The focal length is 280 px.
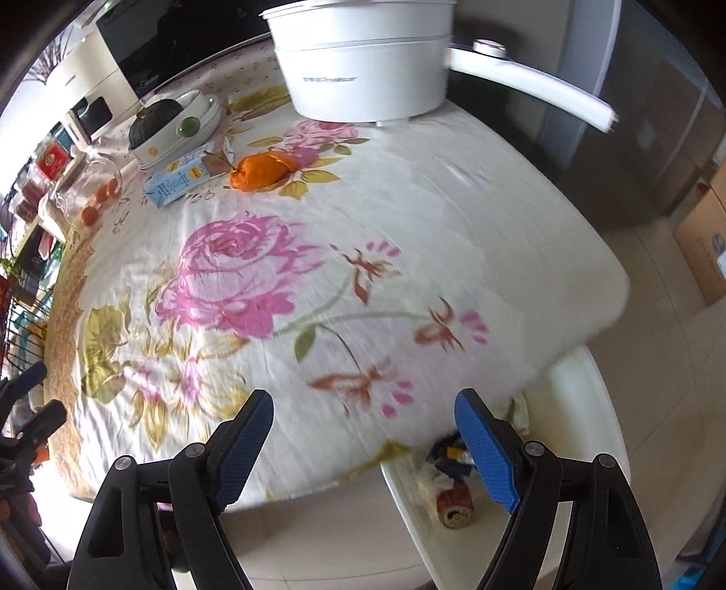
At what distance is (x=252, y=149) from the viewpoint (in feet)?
0.956

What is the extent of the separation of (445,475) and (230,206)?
0.450 meters

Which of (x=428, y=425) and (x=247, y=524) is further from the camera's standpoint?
(x=247, y=524)

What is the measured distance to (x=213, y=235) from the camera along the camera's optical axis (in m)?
0.241

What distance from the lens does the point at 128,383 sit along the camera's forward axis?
0.649ft

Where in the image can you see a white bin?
(404, 481)

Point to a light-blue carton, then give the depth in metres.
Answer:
[179, 181], 0.254 metres

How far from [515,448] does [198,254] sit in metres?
0.285

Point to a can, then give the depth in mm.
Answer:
(453,503), 323 mm

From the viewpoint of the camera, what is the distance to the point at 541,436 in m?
0.316

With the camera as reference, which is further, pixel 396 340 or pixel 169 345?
pixel 169 345

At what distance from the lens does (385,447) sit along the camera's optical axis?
0.157 metres

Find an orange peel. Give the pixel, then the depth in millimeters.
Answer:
[260, 170], 238 millimeters

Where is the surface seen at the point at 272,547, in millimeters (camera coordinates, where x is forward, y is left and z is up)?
(386, 180, -442)

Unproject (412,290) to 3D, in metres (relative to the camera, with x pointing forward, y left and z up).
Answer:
(0.195, -0.034, 0.021)

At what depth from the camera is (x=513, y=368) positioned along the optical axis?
0.166 metres

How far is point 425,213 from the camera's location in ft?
0.724

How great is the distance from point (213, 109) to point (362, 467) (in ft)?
1.616

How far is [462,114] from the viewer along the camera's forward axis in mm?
283

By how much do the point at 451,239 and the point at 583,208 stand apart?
1.358ft
